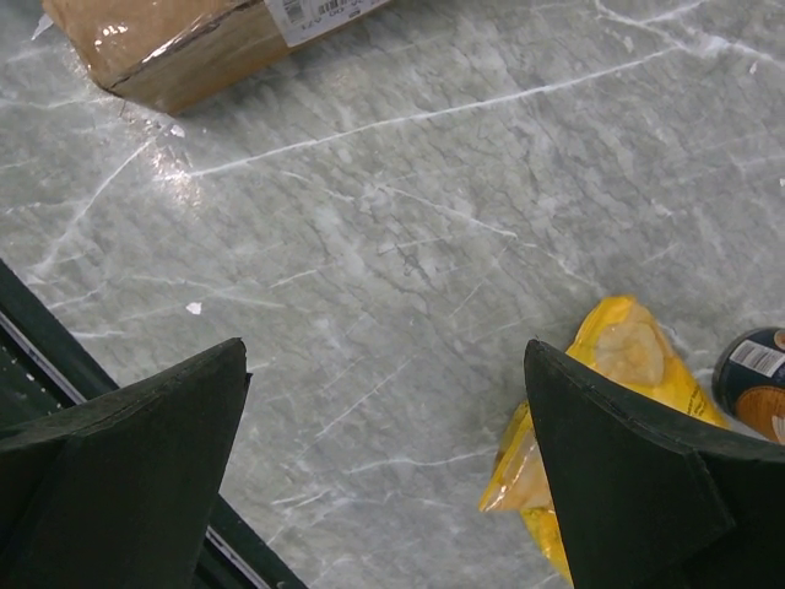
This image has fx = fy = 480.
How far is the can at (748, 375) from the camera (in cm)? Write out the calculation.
Real size ≈ 6.2 cm
Edges: (748, 333), (748, 425)
Size in the image = 425 − 333 = 92 px
Depth = focal length × real size ÷ size in the image = 480 × 6.2 ÷ 92 = 32.3 cm
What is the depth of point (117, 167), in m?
0.28
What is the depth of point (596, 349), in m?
0.30
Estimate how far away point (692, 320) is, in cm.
33.3
